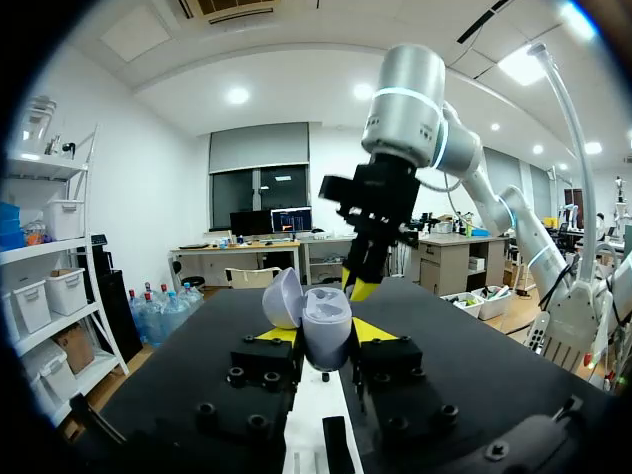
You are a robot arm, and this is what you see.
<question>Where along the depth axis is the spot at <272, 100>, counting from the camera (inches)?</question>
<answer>Estimated at 83.5 in.</answer>
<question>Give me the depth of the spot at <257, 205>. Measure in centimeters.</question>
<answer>I'd say 293.6 cm.</answer>
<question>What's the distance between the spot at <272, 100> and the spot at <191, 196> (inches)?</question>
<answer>Best guess: 71.5 in.</answer>
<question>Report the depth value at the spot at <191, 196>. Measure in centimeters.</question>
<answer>276.2 cm, roughly.</answer>
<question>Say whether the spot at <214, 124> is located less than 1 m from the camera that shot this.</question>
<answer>No</answer>
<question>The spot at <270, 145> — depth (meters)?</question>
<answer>Close to 2.829 m.</answer>
